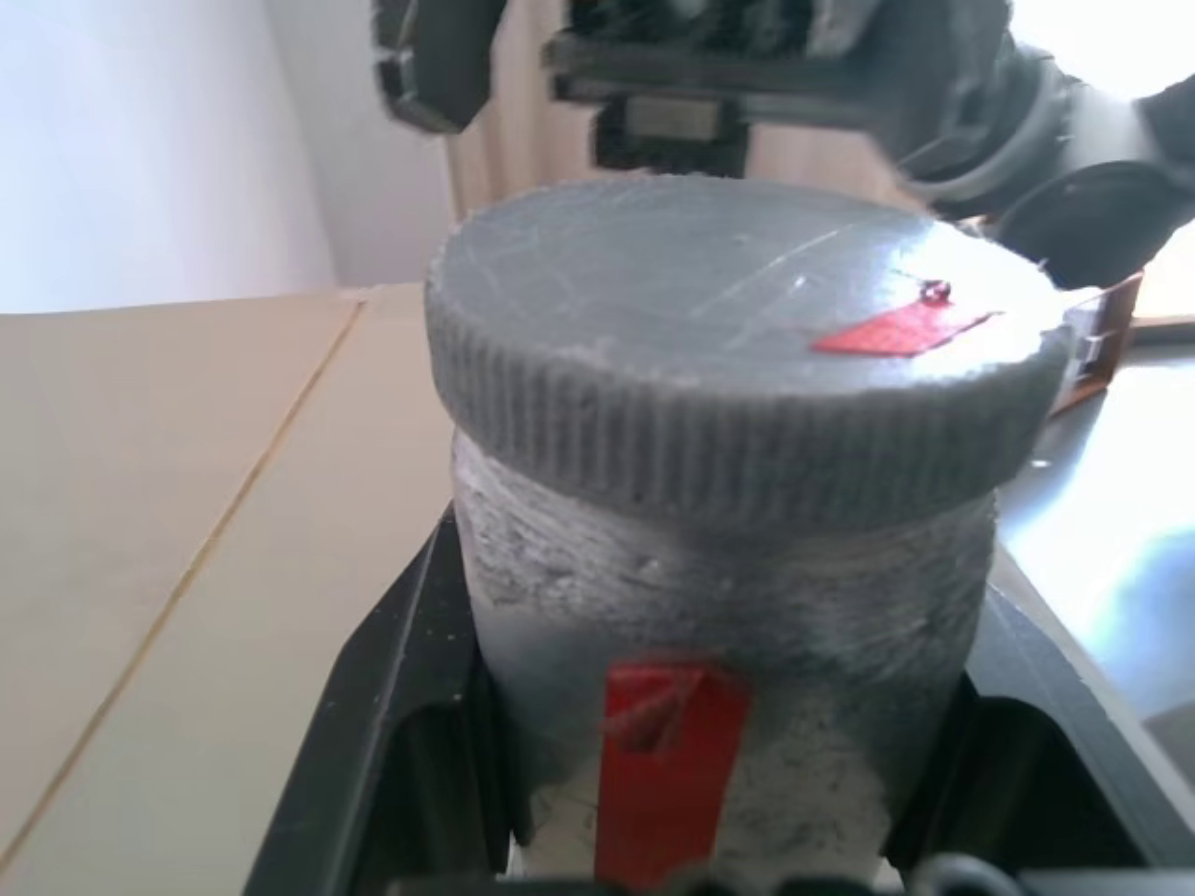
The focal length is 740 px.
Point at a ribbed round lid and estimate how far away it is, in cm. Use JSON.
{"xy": [706, 424], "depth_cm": 4.9}
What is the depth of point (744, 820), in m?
0.06
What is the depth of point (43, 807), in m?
0.25
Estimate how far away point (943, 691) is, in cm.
6.1
